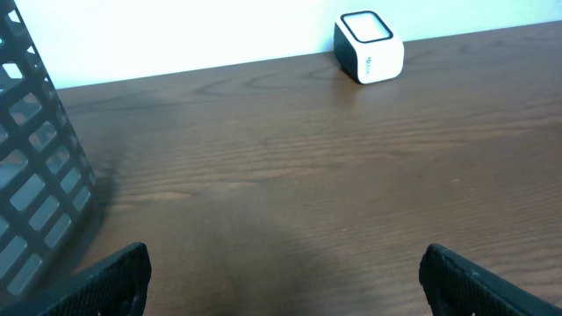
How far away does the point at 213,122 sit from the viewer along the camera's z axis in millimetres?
425

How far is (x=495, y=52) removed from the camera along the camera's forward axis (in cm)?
55.4

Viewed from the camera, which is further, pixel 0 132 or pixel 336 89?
pixel 336 89

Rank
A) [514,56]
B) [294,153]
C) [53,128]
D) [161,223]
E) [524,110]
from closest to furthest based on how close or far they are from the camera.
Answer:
1. [53,128]
2. [161,223]
3. [294,153]
4. [524,110]
5. [514,56]

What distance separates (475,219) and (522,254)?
0.142ft

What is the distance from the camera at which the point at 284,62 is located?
0.57m

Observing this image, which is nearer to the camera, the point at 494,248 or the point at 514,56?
the point at 494,248

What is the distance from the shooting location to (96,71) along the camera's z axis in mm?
537

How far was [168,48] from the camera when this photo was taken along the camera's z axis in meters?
0.54

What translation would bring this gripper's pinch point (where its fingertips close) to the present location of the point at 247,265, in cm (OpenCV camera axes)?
(-3.0, 6.1, 15.7)

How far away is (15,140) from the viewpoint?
19.4cm

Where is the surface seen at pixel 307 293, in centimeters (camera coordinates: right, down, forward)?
(2.0, 11.0, 23.1)

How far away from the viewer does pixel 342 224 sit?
0.28m

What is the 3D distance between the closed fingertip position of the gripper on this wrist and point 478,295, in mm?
55

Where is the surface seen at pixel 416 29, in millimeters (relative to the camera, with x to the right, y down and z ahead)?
(292, -281, 615)

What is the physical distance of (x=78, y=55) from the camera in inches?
20.22

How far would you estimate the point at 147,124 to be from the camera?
43.1cm

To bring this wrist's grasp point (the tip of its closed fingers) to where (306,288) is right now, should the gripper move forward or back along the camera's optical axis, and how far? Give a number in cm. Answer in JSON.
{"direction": "forward", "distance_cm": 13.8}

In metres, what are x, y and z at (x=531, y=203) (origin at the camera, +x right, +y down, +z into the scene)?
(0.250, 0.045, 0.283)

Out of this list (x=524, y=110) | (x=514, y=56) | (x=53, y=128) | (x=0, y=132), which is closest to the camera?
(x=0, y=132)

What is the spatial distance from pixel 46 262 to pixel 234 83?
377mm

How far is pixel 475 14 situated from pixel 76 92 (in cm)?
83.5

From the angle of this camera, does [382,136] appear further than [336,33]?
No

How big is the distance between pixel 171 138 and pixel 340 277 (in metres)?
0.29

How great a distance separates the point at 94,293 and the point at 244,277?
0.616 ft

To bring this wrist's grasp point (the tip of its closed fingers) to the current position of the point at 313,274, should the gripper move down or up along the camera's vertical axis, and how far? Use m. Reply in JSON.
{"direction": "down", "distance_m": 0.065}

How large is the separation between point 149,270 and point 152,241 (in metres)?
0.20
